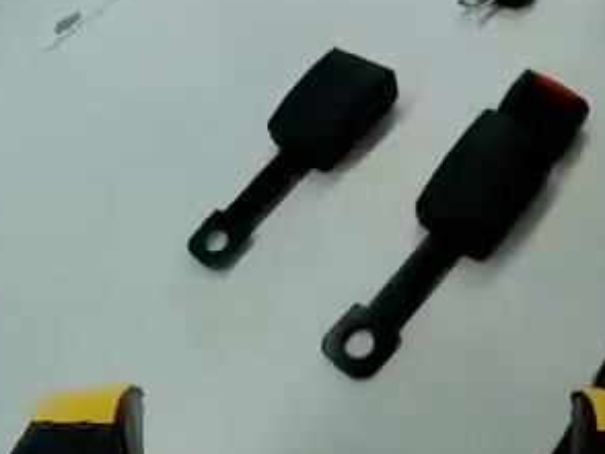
Depth reading at pixel <46, 161>? A rough figure will do.
~12 inches
Depth of pixel <266, 171> from the viewer? A rough figure will do.
~10 inches
Judging from the image, how far is pixel <118, 342> from pixel <204, 60>? A rough figure will do.
~9 inches
